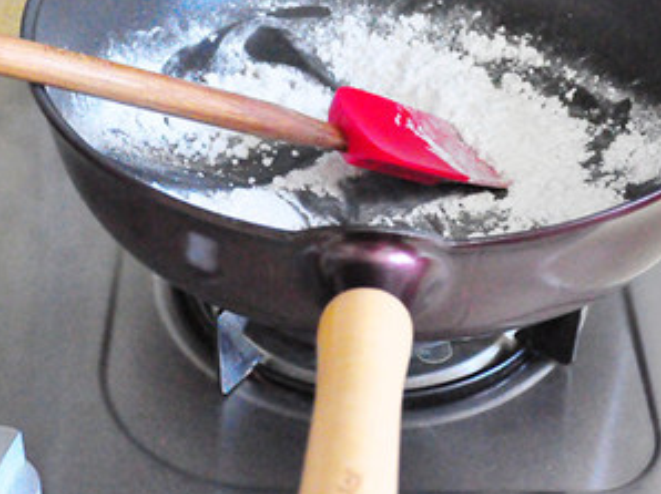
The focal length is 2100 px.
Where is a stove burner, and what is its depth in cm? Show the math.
Location: (424, 373)
Opposite edges: (171, 333), (571, 359)
Size in the image = √((571 - 171)² + (359 - 333)²) = 401 px
Actual size ≈ 16.3 cm
Distance = focal length × actual size / size in the image = 2100 × 16.3 / 401 = 85.4 cm
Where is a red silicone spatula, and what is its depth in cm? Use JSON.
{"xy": [238, 111], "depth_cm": 83.6}
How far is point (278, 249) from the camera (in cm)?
72.2
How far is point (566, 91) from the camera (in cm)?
95.5
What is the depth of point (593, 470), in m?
0.819
